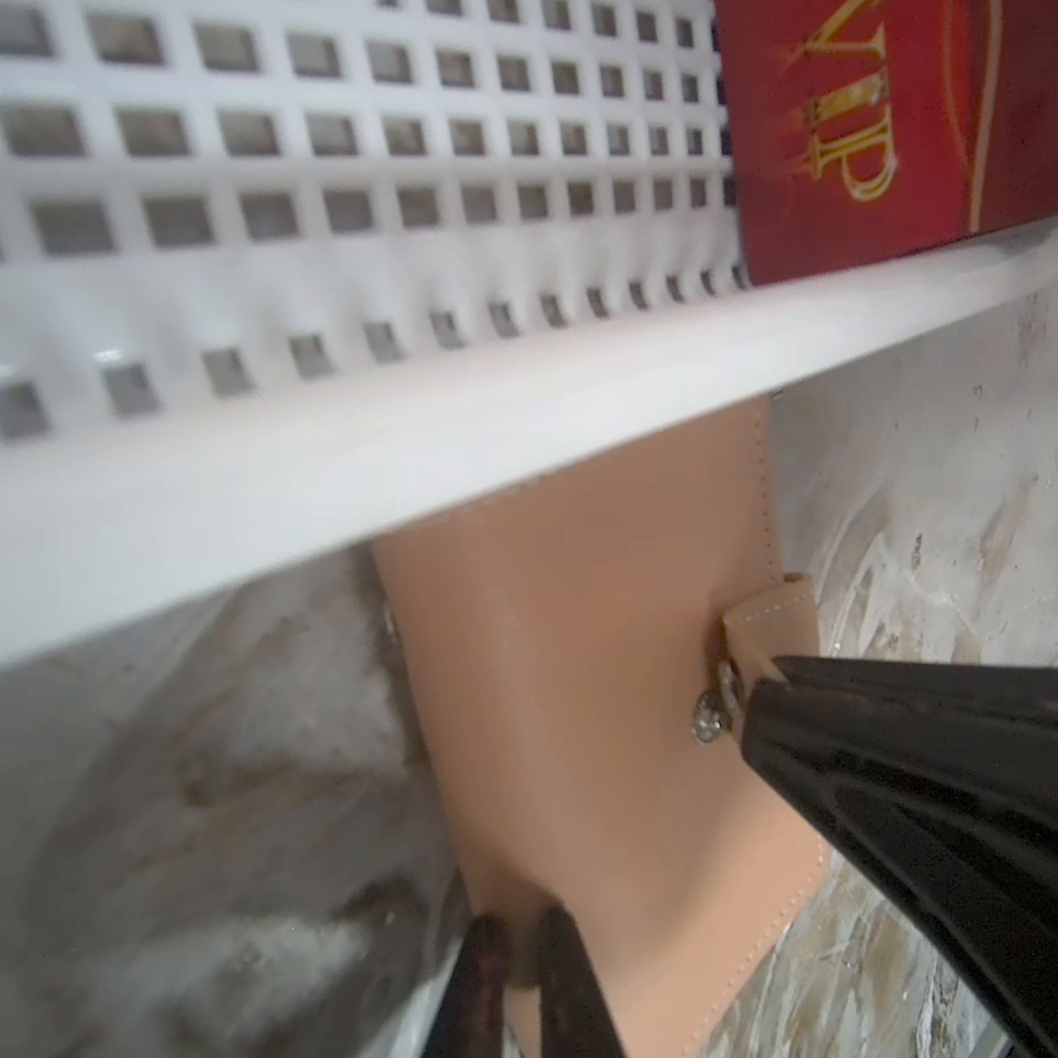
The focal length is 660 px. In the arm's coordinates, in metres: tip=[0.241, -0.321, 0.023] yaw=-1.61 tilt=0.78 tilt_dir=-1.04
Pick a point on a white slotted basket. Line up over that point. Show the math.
White slotted basket: at (95, 281)
Spot straight below the gripper: (483, 918)
Offset right in the image ≈ -0.047 m
Offset up in the image ≈ 0.079 m
Image right, in the arm's axes = (cos(yaw), sin(yaw)) = (cos(-1.61), sin(-1.61)) = (-0.039, -0.999)
Image up, in the arm's axes = (-sin(yaw), cos(yaw)) = (0.999, -0.039)
Move = offset right × image right + offset up × image up = -0.047 × (-0.039, -0.999) + 0.079 × (0.999, -0.039) = (0.081, 0.044) m
Goal = tip + move = (0.241, -0.321) + (0.081, 0.044) = (0.322, -0.277) m
Length of the move = √(0.081² + 0.044²) = 0.092 m
Lined up already (within 0.02 m)? 0.092 ≥ 0.02, so no
